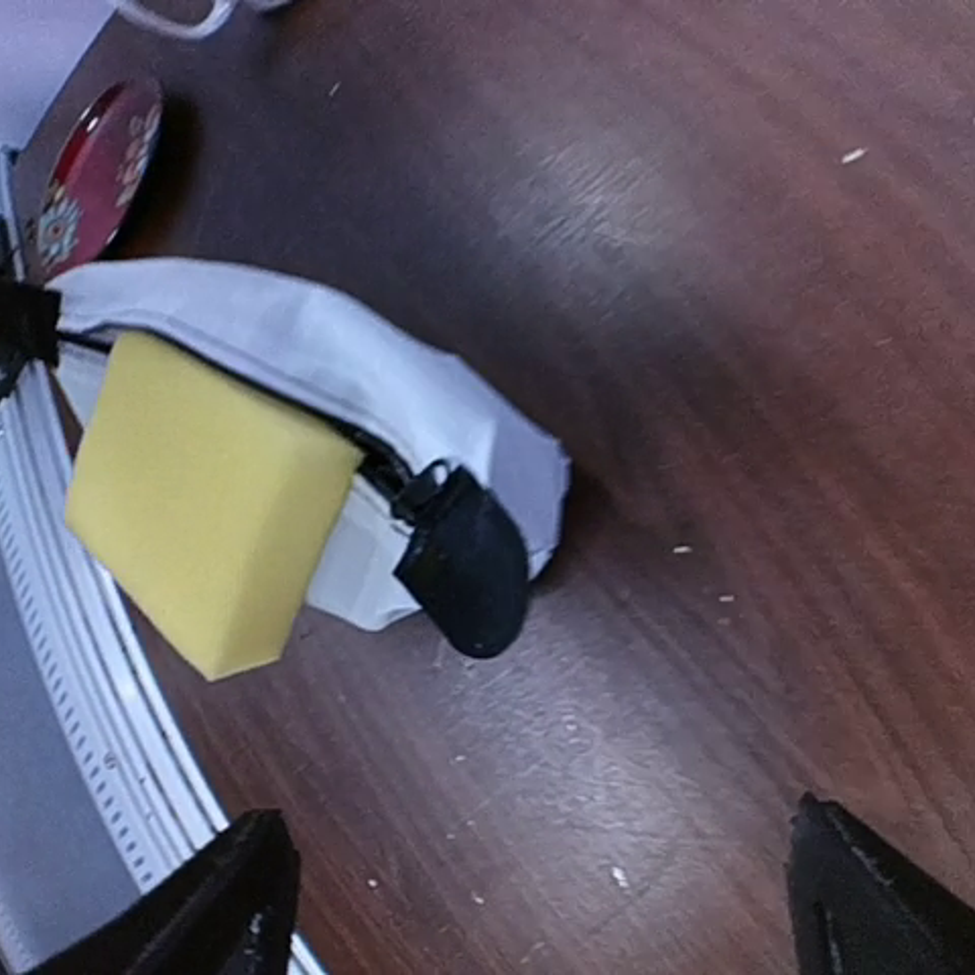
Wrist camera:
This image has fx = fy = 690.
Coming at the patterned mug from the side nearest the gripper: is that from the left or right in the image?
Right
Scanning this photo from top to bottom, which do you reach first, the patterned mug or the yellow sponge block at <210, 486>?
The patterned mug
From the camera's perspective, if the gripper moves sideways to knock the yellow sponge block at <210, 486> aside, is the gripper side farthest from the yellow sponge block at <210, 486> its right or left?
Right
